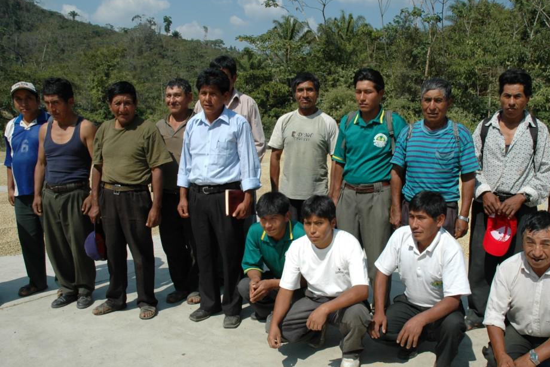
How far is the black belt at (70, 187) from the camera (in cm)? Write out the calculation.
Endpoints: (47, 189), (89, 185)
Real span: about 33.5 cm
Apparent span = sqrt((89 - 47)^2 + (189 - 185)^2) = 42 px
Focal length: about 480 px
Distance = focal length * real span / apparent span = 480 * 33.5 / 42 = 382.9 cm
